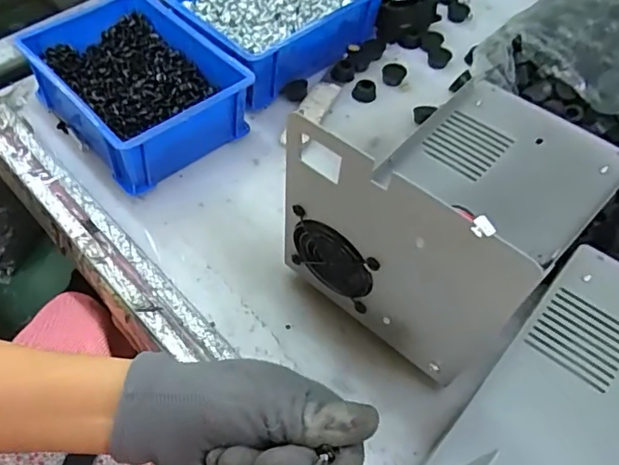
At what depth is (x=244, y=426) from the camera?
10.36 inches

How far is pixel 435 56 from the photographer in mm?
641

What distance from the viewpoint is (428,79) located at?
2.034ft

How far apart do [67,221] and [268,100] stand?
0.242m

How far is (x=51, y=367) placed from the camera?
28.1 cm

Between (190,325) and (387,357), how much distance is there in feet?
0.501

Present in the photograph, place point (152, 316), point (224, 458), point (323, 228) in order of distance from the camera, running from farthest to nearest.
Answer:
1. point (152, 316)
2. point (323, 228)
3. point (224, 458)

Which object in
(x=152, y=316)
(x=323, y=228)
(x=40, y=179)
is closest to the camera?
(x=323, y=228)

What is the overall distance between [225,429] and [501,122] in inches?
15.42

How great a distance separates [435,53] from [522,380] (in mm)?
394

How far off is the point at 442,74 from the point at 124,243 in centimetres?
38.5

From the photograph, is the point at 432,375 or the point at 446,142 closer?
the point at 432,375

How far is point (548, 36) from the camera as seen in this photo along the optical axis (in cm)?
58.6

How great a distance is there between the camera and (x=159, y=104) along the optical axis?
1.685 feet

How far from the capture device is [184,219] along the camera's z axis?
0.474 meters

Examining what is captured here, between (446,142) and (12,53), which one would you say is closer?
(446,142)

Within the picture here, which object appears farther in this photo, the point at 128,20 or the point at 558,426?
the point at 128,20

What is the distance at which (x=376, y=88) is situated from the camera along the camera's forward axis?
59.9 centimetres

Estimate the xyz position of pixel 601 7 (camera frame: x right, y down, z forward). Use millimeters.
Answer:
(269, -206, 593)

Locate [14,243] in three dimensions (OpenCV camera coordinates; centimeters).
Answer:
(-73.8, 2.5, 124.4)

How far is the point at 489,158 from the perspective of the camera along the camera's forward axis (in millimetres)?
507

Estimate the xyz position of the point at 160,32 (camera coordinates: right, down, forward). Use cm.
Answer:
(-15.8, -20.4, 56.7)

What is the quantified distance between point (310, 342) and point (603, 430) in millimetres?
200
